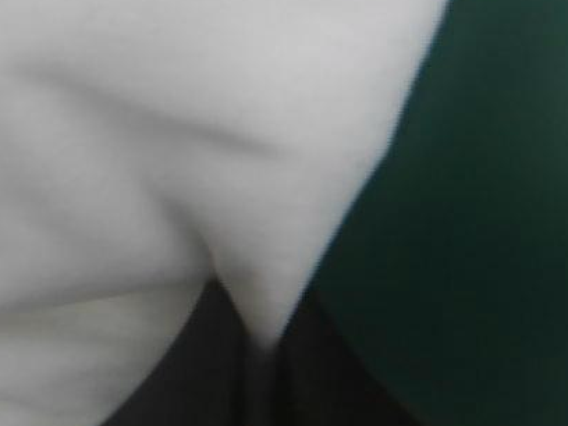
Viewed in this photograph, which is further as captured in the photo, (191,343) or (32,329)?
(32,329)

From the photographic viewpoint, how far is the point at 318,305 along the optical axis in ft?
0.353

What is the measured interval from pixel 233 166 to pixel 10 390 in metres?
0.071

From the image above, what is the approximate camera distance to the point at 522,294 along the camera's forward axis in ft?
0.382

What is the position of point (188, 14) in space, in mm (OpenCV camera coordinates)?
(-14, -29, 99)

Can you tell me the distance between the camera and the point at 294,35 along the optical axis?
98mm

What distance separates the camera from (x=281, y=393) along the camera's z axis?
0.099 metres

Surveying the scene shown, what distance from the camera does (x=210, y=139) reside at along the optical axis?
0.337ft

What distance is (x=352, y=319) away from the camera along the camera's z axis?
12.6 centimetres

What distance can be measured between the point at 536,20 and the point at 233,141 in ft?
0.159

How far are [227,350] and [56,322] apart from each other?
51 millimetres

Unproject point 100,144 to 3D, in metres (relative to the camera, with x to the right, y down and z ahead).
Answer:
(-0.030, -0.011, 0.109)

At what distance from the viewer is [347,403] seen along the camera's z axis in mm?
83

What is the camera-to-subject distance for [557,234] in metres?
0.112

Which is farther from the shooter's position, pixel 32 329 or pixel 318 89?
pixel 32 329

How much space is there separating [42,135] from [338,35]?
0.051 m

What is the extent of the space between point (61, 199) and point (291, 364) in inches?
1.93

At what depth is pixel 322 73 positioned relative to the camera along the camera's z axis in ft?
0.325

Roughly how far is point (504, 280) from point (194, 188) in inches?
2.09

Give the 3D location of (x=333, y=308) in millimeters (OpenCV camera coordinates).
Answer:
(9, 17, 126)
